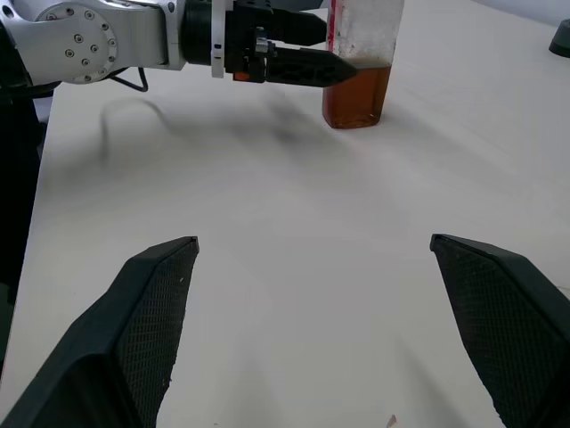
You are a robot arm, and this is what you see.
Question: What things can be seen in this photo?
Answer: A robot arm, a container of amber liquid, black gripper fingers and a white table

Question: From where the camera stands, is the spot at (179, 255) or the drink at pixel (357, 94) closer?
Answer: The spot at (179, 255)

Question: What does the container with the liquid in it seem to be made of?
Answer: It seems to be made of clear glass or plastic.

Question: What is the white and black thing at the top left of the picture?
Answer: A robot arm with a gripper

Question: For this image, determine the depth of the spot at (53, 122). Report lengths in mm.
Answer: About 358 mm

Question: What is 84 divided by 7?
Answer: 12

